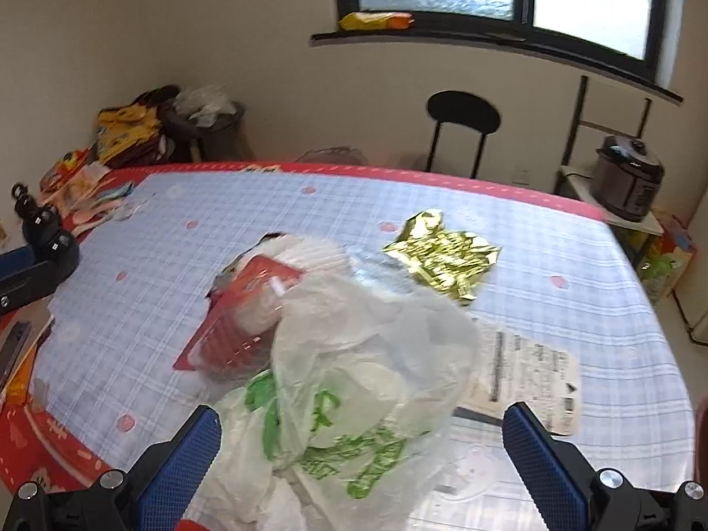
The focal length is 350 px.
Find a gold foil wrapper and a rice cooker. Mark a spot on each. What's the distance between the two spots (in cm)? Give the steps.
Gold foil wrapper: at (446, 260), depth: about 44.8 cm
Rice cooker: at (626, 184), depth: about 87.7 cm
Offset in the image plane: about 87.6 cm
Depth offset = 87.7 - 44.8 = 42.9 cm
Distance = sqrt(offset in the image plane^2 + depth offset^2) = sqrt(87.6^2 + 42.9^2) = 97.5 cm
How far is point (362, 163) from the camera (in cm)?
132.3
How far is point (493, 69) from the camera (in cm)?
100.0
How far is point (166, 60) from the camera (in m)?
1.068
